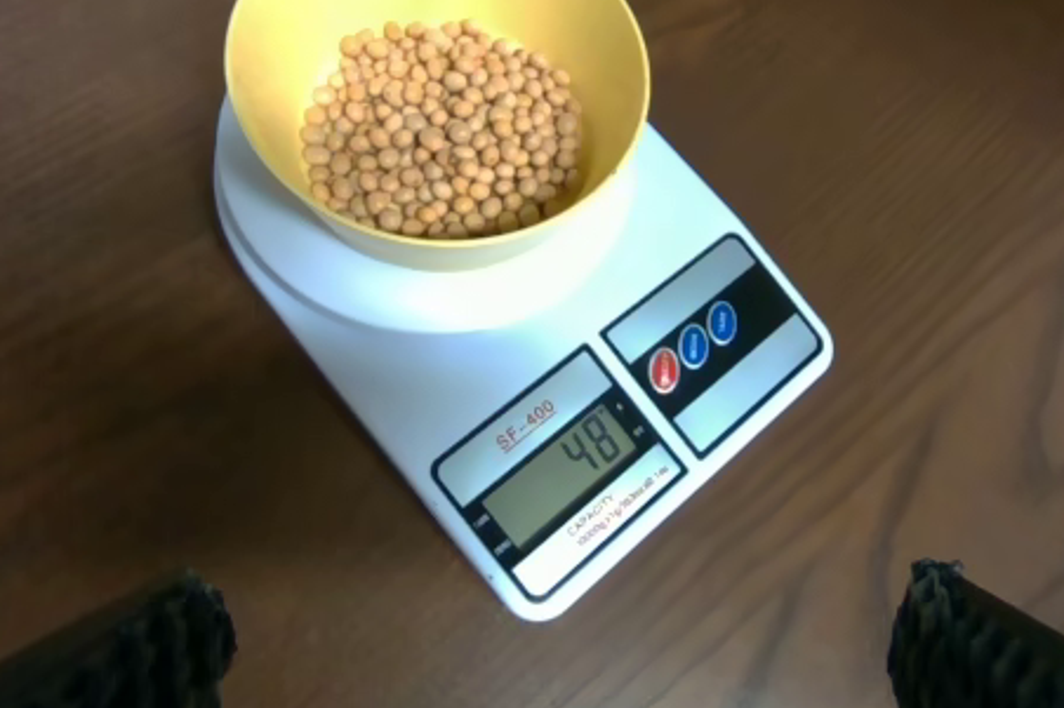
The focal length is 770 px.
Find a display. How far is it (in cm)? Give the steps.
Position in the image: (592, 450)
Edges: (499, 523), (620, 425)
Apparent size = √((620 − 499)² + (523 − 425)²) = 156 px
Real size ≈ 5.1 cm
Distance = focal length × real size ÷ apparent size = 770 × 5.1 ÷ 156 = 25.2 cm
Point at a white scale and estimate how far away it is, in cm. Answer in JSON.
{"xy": [559, 379], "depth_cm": 25.7}
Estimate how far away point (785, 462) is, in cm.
28.2
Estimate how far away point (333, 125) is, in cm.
24.7
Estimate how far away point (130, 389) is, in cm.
25.6
